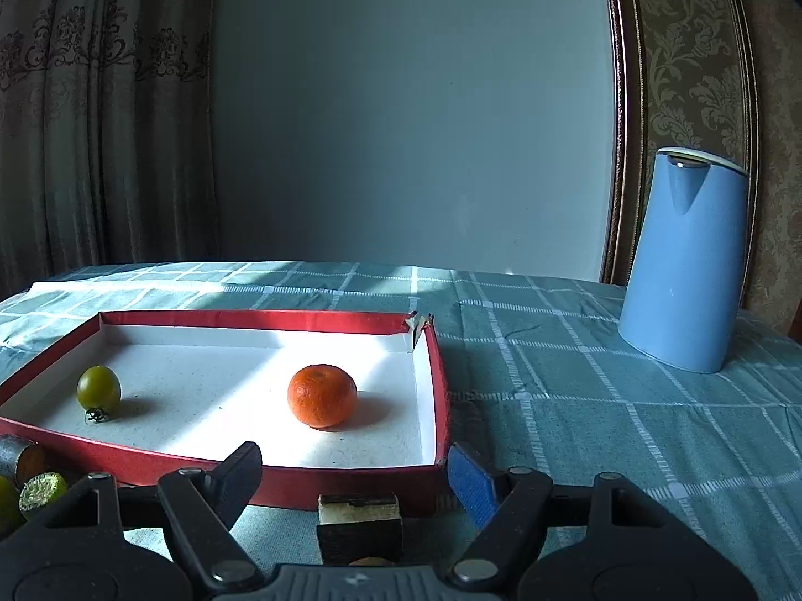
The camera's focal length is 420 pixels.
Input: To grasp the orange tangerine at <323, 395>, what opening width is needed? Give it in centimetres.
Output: 4.4 cm
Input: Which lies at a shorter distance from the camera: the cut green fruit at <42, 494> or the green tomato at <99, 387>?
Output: the cut green fruit
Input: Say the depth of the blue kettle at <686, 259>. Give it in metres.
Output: 0.313 m
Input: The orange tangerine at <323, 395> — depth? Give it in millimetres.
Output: 247 mm
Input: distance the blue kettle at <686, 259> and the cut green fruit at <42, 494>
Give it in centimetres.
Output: 54.5 cm
